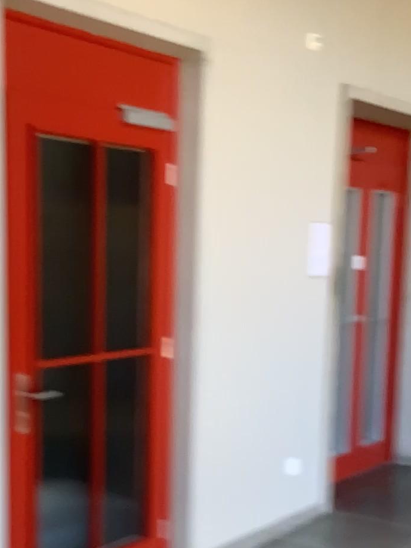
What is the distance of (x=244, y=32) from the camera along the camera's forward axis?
4684 millimetres

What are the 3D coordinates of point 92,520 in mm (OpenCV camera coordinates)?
(-506, 1100, 4219)

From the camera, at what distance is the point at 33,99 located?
364 cm

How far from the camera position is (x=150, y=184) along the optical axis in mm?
4416

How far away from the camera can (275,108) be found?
196 inches

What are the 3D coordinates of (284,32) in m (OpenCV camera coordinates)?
(0.39, -1.20, 5.03)

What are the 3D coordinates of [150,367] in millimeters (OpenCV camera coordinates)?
(-258, 439, 4488)

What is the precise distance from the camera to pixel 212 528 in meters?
4.56

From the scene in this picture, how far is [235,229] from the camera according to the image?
4641 millimetres

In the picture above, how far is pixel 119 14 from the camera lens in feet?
12.8

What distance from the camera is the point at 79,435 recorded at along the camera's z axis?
4.23m

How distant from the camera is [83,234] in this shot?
165 inches
